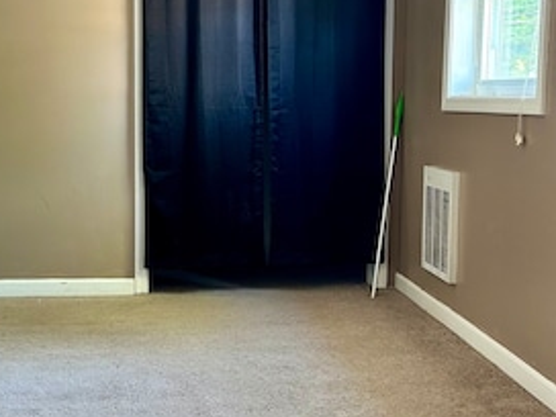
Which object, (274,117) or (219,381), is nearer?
(219,381)

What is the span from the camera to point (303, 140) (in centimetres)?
434

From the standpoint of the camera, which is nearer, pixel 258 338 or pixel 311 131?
pixel 258 338

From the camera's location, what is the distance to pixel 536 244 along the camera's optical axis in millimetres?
2848

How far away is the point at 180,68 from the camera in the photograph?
4207 millimetres

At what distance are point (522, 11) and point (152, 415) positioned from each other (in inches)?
82.2

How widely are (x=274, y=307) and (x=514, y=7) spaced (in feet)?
6.05

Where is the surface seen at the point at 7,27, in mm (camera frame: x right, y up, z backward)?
(-1390, 932, -4140)

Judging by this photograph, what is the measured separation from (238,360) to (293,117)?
61.1 inches

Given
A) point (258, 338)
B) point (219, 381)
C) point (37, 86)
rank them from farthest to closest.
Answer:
point (37, 86)
point (258, 338)
point (219, 381)

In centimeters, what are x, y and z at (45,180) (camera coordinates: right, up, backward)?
(-122, 15, -425)

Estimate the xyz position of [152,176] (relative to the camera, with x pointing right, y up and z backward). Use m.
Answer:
(-0.66, 0.17, -4.27)

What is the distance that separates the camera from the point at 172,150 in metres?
4.26

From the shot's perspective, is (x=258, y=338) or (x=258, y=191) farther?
(x=258, y=191)

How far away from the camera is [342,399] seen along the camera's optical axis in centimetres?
281

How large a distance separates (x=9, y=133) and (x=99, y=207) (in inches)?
23.4

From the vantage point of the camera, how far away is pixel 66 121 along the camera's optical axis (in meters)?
4.23

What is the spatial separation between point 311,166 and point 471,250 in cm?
120

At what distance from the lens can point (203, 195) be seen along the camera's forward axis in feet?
14.1

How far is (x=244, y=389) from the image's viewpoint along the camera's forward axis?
9.54ft

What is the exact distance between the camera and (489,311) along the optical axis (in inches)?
129

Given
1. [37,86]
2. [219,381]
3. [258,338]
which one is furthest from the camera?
[37,86]

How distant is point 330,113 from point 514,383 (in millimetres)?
1890
